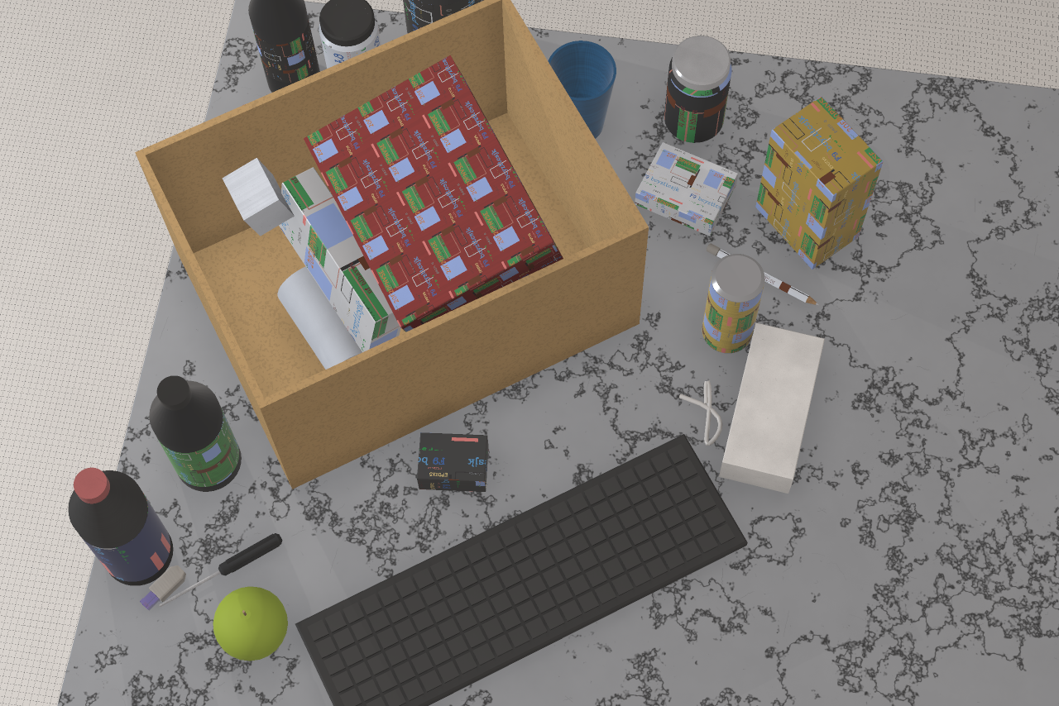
In camera coordinates, the spot at (987, 43) has a depth of 2.77 m.
Relative to the camera, the jar seen at (697, 88) sits at a depth of 1.91 m.
From where the picture was taken, the spot at (168, 169) is about 1.81 m away.
